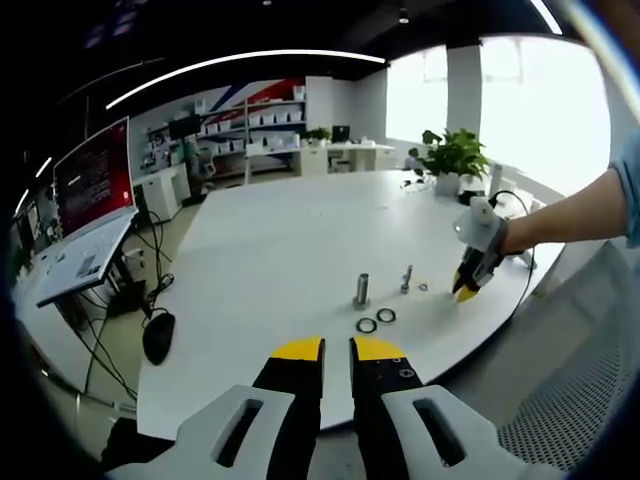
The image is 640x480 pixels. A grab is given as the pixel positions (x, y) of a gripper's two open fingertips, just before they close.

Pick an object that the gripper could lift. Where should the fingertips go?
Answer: [[351, 289], [372, 291]]

